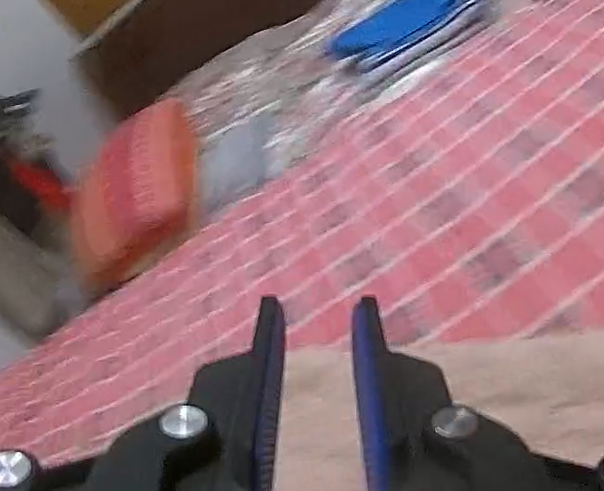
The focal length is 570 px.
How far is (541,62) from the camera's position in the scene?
473 millimetres

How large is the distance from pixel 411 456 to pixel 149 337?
1.812 ft

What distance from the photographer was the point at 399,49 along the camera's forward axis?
4.410 feet

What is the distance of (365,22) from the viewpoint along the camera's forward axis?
1518 mm

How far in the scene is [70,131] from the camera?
2.625 meters

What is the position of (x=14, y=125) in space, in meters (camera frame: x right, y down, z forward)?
(-1.221, -0.479, 2.172)

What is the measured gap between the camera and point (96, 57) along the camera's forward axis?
97.02 inches

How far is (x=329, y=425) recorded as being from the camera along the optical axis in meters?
0.343

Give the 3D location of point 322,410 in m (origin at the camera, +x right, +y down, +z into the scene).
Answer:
(0.013, 0.105, 0.355)

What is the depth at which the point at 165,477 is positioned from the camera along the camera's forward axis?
7.3cm

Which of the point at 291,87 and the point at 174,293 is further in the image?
the point at 291,87

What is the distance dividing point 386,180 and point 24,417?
55.2 centimetres

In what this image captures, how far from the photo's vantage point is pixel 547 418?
10.20 inches

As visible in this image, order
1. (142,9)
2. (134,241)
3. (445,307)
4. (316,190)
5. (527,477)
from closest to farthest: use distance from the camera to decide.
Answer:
1. (527,477)
2. (445,307)
3. (316,190)
4. (134,241)
5. (142,9)

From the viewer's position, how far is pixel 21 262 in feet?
6.606

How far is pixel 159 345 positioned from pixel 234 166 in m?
1.055

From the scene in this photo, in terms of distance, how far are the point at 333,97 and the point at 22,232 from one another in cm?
145.6

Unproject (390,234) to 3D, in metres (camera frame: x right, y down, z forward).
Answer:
(0.070, -0.009, 0.456)

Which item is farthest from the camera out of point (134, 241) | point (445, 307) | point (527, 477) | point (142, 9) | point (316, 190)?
point (142, 9)

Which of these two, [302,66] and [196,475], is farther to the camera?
[302,66]

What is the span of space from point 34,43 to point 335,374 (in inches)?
104.16

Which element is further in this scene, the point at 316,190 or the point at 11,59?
the point at 11,59

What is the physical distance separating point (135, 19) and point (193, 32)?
276 millimetres
